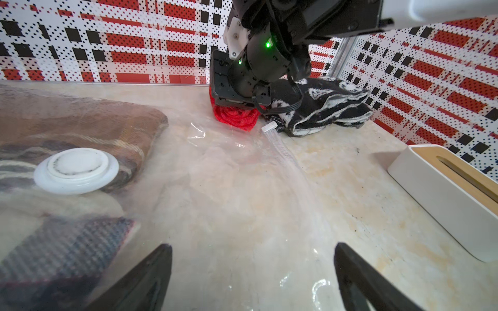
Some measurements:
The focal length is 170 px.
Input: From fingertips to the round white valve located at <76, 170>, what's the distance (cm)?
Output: 15.9 cm
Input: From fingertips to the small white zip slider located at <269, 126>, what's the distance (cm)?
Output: 27.8 cm
